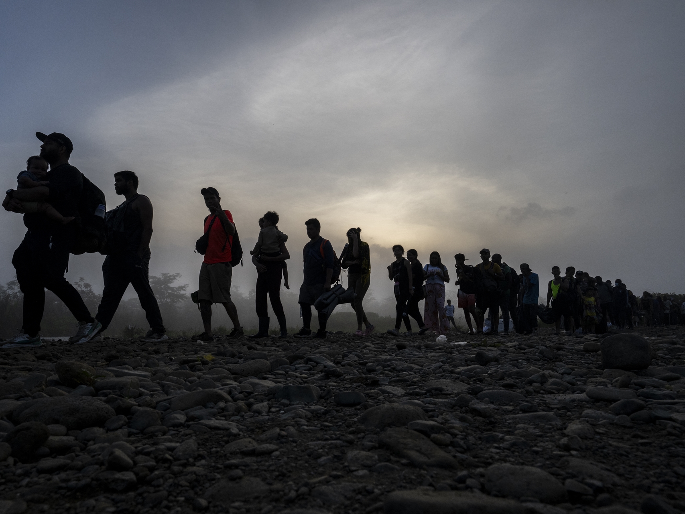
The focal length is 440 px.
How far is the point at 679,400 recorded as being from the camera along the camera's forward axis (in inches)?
115

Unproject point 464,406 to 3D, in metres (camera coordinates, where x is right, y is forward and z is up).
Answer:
(0.83, 2.99, -1.03)

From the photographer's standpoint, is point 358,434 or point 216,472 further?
point 358,434

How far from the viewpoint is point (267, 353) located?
5182 mm

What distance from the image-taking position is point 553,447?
226cm

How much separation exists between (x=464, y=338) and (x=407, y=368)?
508 cm

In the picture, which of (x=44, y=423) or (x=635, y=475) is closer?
(x=635, y=475)

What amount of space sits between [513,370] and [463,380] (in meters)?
0.52

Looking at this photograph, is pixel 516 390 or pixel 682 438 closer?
pixel 682 438

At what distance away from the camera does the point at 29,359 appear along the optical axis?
462 centimetres

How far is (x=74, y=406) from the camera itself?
8.60ft

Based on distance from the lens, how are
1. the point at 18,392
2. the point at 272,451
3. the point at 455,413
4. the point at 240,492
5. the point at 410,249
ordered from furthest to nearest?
the point at 410,249, the point at 18,392, the point at 455,413, the point at 272,451, the point at 240,492

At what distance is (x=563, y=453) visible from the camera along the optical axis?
2147 mm

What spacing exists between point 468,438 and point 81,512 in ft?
6.04

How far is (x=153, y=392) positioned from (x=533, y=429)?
267 cm

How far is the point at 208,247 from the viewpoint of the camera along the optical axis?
684cm

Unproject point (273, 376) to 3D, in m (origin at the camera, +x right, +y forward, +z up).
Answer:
(-0.63, 3.98, -1.09)

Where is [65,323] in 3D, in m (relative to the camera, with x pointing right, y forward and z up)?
(-12.00, 18.87, -2.91)

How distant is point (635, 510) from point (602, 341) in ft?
11.0

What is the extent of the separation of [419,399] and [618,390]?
1.46 metres

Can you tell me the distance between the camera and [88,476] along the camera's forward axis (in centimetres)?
199

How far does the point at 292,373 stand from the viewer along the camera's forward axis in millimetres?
4022

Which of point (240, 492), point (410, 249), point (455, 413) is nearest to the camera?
point (240, 492)
